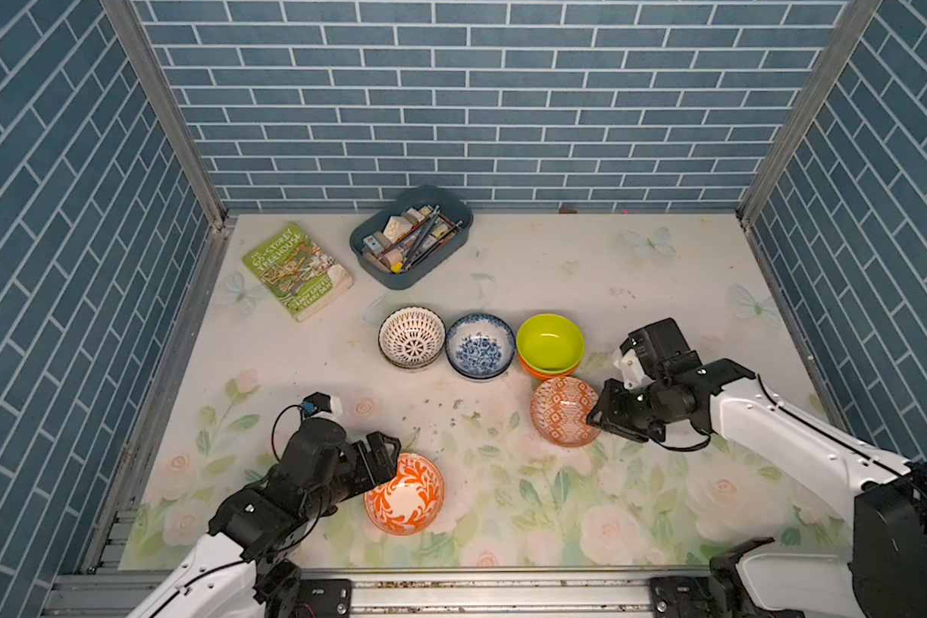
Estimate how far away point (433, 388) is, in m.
0.963
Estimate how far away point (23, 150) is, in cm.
72.0
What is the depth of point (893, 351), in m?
0.857
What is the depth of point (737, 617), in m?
0.674
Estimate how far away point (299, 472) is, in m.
0.628
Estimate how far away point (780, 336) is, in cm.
104.5
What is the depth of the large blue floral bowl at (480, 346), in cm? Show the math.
Physical size ≈ 11.6 cm
Opposite edges: (480, 312), (480, 380)
Size in the image = 380 − 312 = 68 px
Focal length ≈ 560 px
Depth = focal length × physical size / size in the image = 560 × 11.6 / 68 = 95.5 cm
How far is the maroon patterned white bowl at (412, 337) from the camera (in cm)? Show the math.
Physical size ≈ 11.9 cm
Opposite edges: (377, 337), (446, 337)
Size in the image = 446 − 377 = 69 px
Depth = focal length × physical size / size in the image = 560 × 11.9 / 69 = 96.6 cm
